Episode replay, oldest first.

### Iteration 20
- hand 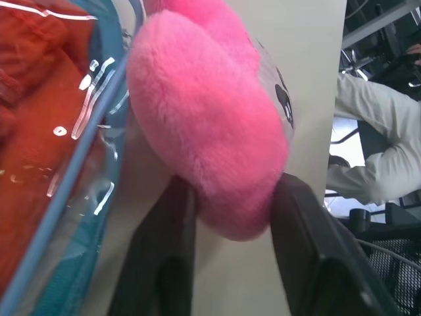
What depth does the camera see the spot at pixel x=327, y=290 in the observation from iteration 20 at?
6.0 centimetres, roughly.

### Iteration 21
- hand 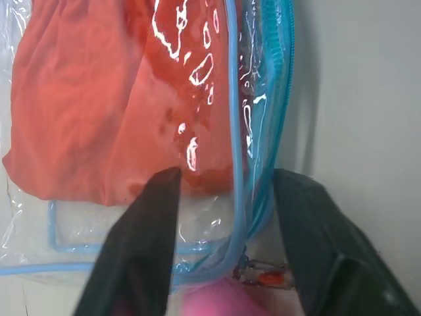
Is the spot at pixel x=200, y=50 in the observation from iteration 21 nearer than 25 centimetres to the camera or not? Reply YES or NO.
YES.
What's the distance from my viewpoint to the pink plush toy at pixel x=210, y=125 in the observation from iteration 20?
7.2 centimetres.
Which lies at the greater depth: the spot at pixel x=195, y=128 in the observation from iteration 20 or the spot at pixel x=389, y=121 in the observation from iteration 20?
It's the spot at pixel x=389, y=121 in the observation from iteration 20.
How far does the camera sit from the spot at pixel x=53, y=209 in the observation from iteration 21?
Approximately 17.3 centimetres.
